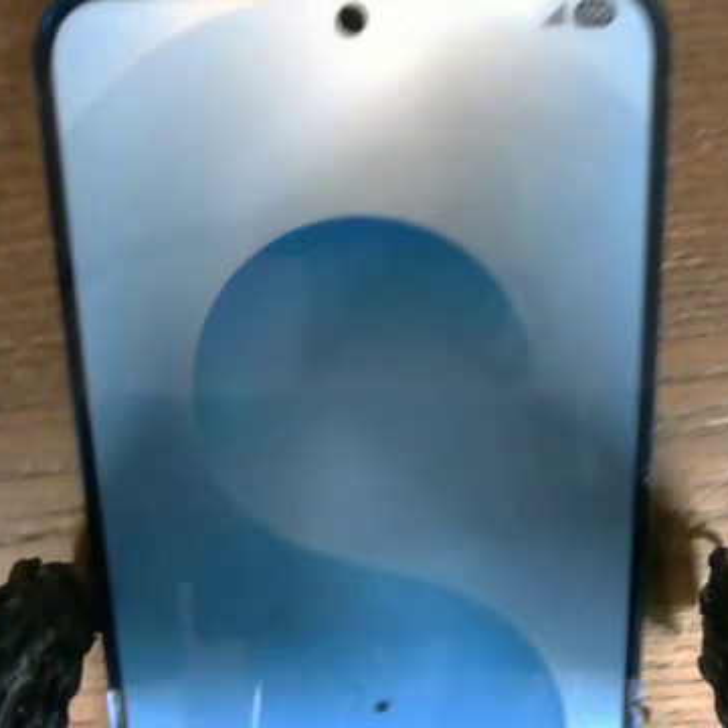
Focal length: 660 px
**Question:** Given the wrist camera frame, should the end effector be moved up or down to point directly at the phone @ (354, 172)?
**Answer:** up

**Question:** the depth at the phone @ (354, 172)? Roughly is fine.
**Answer:** around 9cm

